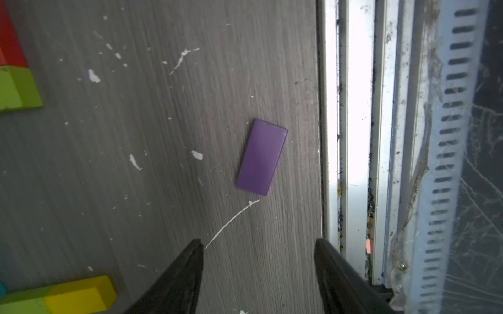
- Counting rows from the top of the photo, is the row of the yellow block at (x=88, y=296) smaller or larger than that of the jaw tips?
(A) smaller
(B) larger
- (B) larger
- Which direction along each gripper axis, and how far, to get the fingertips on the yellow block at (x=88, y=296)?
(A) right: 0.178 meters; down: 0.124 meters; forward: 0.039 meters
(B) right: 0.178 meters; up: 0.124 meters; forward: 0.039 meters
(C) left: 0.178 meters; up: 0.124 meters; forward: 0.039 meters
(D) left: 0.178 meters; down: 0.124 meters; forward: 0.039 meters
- (D) left: 0.178 meters; down: 0.124 meters; forward: 0.039 meters
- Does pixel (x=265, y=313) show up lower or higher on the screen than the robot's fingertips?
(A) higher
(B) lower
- (B) lower
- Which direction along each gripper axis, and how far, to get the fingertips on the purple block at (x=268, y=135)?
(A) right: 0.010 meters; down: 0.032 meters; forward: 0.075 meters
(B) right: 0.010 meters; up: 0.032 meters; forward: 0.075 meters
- (B) right: 0.010 meters; up: 0.032 meters; forward: 0.075 meters
